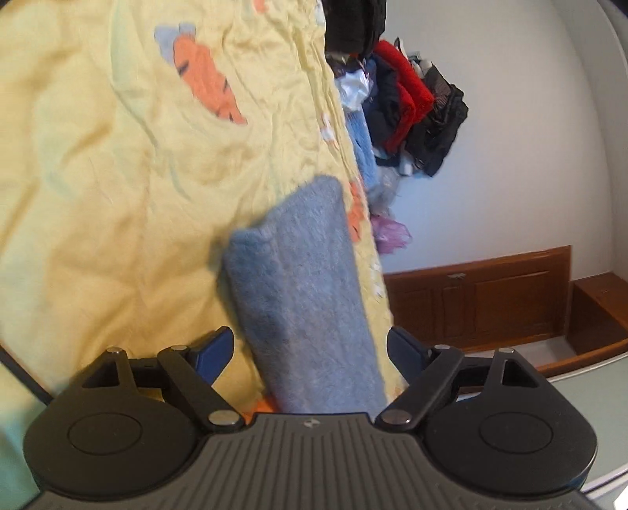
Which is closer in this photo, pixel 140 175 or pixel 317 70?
pixel 140 175

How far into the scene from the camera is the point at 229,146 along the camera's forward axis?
0.18m

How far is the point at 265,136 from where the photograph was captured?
0.747 feet

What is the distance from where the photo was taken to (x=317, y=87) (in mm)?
381

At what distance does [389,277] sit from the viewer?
97.62 inches

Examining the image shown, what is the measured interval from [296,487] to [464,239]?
251.7 cm

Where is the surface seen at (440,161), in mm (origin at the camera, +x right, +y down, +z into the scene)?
(982, -773, 2018)

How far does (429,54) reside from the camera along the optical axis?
1.80 metres

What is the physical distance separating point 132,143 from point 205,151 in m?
0.05

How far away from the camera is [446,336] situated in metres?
2.48

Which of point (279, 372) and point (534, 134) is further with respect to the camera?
point (534, 134)

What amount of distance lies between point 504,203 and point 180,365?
2557mm

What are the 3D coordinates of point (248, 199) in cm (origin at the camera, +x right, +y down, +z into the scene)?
(-4.5, -4.3, 19.8)

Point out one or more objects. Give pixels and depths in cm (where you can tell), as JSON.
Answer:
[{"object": "yellow bedsheet", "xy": [98, 177], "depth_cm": 9.1}, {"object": "wooden cabinet", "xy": [479, 298], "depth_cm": 227.7}, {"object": "fuzzy grey-blue knit garment", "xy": [302, 290]}]

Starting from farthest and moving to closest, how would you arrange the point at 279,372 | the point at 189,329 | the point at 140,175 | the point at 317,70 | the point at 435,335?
the point at 435,335, the point at 317,70, the point at 279,372, the point at 189,329, the point at 140,175

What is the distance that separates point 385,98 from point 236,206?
150.8cm

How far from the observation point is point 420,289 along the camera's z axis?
95.40 inches

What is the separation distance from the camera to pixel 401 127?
1.52 m
